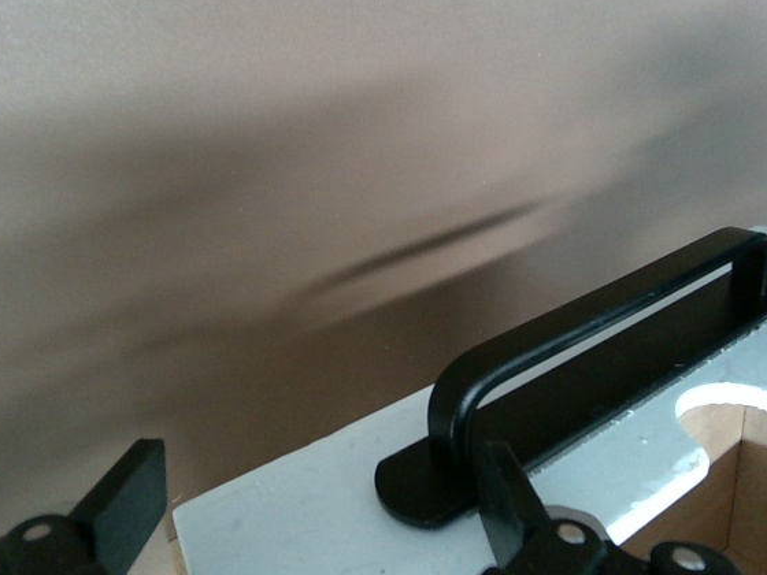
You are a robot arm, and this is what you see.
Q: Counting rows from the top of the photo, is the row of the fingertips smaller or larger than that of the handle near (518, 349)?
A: Larger.
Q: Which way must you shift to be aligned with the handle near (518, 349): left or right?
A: Right.
